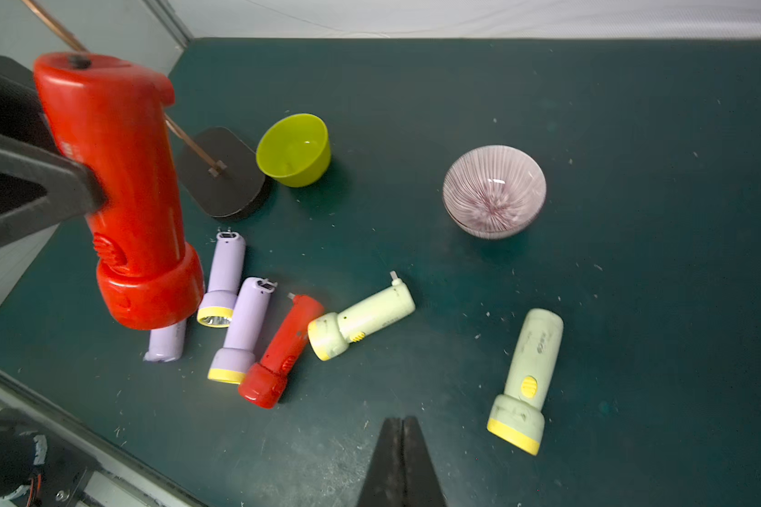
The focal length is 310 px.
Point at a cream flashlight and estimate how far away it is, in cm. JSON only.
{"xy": [338, 329], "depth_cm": 34.4}
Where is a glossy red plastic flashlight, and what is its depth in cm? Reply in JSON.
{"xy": [104, 97], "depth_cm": 11.8}
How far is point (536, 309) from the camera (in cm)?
31.7
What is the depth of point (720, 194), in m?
0.350
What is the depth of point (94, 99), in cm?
11.7
